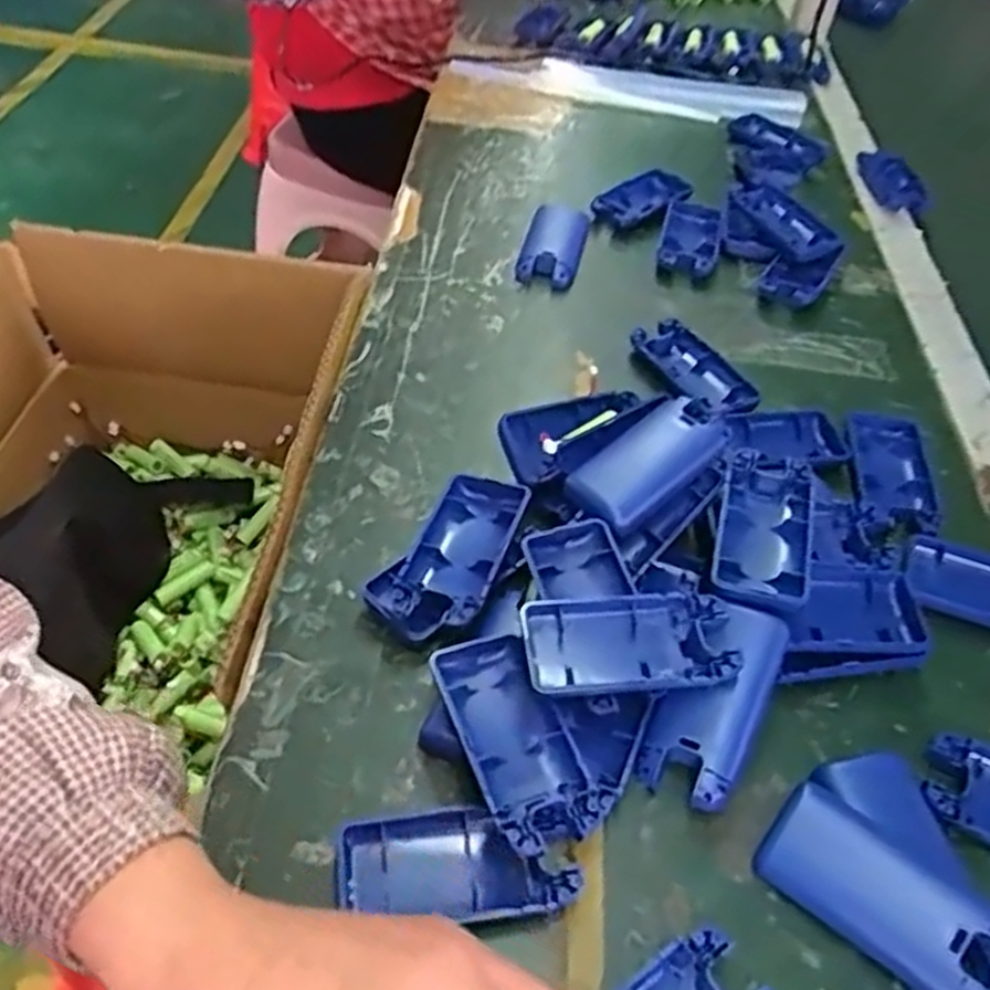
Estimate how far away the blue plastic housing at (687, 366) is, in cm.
55.6
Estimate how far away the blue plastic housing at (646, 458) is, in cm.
44.7
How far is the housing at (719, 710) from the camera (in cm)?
37.5
